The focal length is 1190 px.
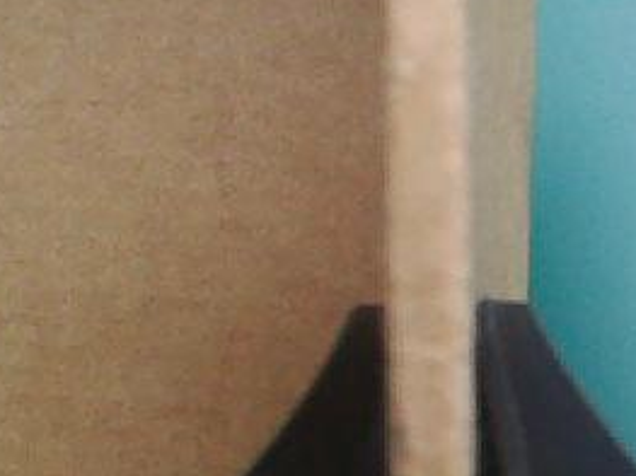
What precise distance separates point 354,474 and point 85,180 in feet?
0.354

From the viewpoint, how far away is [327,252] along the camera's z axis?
0.598 ft

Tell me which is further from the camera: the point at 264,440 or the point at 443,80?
the point at 264,440

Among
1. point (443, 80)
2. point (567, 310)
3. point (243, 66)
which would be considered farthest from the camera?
point (567, 310)

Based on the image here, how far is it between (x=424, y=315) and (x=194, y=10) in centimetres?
10.7

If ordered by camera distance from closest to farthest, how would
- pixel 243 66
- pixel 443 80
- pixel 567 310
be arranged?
pixel 443 80 → pixel 243 66 → pixel 567 310

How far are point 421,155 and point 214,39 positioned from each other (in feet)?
0.343

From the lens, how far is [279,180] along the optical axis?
0.182m

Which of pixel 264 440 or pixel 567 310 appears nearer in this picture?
pixel 264 440

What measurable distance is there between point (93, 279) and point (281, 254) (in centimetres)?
3.0

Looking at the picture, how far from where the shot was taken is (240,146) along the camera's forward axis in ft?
0.595

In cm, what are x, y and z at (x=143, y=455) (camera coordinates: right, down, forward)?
(-2.6, 3.3, 19.4)

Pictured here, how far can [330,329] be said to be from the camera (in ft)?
0.605

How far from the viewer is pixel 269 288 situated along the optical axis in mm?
185

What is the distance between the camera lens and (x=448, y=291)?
8.2 centimetres

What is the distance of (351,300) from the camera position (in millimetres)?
183

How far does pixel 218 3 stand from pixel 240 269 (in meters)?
0.040

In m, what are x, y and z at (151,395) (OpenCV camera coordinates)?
(-0.025, 0.024, 0.192)

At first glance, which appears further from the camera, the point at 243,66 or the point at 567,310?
the point at 567,310

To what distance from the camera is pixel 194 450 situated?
0.630 feet

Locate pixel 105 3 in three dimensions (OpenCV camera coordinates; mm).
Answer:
(-32, -35, 181)

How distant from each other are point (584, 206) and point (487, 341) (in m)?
0.246

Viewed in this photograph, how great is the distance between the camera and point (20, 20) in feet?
0.602
